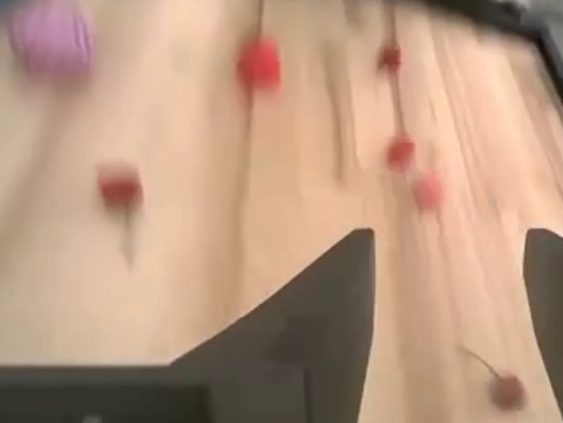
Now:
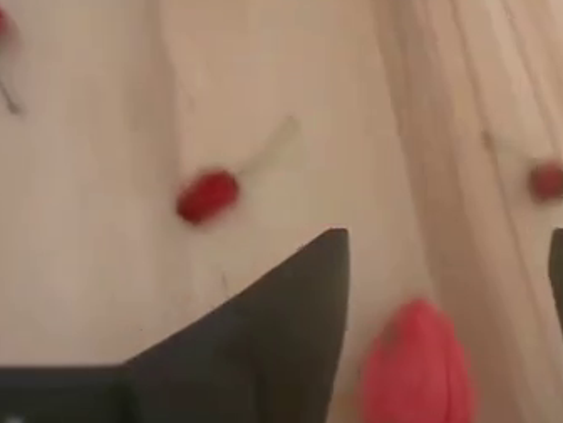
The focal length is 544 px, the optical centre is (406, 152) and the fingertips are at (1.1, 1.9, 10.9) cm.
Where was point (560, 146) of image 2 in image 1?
[517, 368]
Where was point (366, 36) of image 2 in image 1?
[380, 258]
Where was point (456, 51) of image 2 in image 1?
[443, 282]
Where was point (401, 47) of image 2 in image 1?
[404, 272]
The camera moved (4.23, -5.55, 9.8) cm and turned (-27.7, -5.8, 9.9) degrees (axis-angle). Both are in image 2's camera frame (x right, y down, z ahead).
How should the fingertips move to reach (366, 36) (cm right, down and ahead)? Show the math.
Match in image 1: (380, 258)
Lens distortion: small
Corrected for the turn = (380, 258) rotated by (27.7, 5.8, -9.9) degrees = (432, -12)
Parallax in x = 432 − 366 = 66 px
Pixels from centre = 432 − 406 = 26 px
Depth = (focal length × move right − pixels from centre × move ahead) / parallax = (544 × 4.23 − 26 × 9.8) / 66 = (2301.12 − 254.8) / 66 = 2046.32 / 66 = 31.0 cm
Right of the camera = (x − centre x) × depth / focal length = (366 − 406) × 31.0 / 544 = -2.3 cm
Down from the camera = (y − centre y) × depth / focal length = (36 − 152) × 31.0 / 544 = -6.6 cm
From the fingertips = (right, down, depth) − fingertips = (-2.3, -6.6, 31.0) − (1.1, 1.9, 10.9) = (-3.4, -8.5, 20.1) cm
If I closed now, would that point be between the fingertips? no
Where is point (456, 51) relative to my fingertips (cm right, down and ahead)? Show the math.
Match in image 1: (443, 282)
Lens distortion: small
Corrected for the turn = (443, 282) rotated by (27.7, 5.8, -9.9) degrees = (499, 1)
Parallax in y = 1 − 51 = -50 px
Pixels from centre = 1 − 152 = -151 px
Depth = (focal length × move down − pixels from centre × move ahead) / parallax = (544 × (-5.55) − (-151) × 9.8) / (-50) = (-3019.2 − (-1479.8)) / (-50) = -1539.4 / (-50) = 30.8 cm
Right of the camera = (x − centre x) × depth / focal length = (456 − 406) × 30.8 / 544 = 2.8 cm
Down from the camera = (y − centre y) × depth / focal length = (51 − 152) × 30.8 / 544 = -5.7 cm
From the fingertips = (right, down, depth) − fingertips = (2.8, -5.7, 30.8) − (1.1, 1.9, 10.9) = (1.7, -7.6, 19.9) cm
If I closed now, would that point be between the fingertips? no
